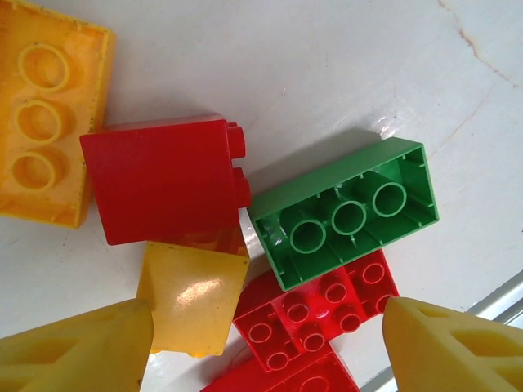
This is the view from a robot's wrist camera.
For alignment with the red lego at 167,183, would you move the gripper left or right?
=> left
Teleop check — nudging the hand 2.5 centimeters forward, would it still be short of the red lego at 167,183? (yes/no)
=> no
